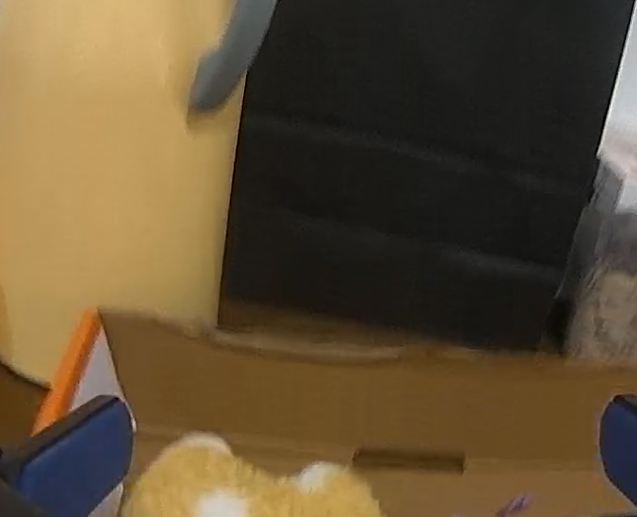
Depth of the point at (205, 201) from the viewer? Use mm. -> It's about 369 mm away.
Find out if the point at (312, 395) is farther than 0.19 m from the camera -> Yep
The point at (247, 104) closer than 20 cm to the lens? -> Nope
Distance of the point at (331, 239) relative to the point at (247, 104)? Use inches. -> It comes to 4.1 in.
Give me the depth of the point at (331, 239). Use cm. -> Maybe 49.1 cm.
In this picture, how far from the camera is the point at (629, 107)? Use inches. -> Looks like 21.6 in.
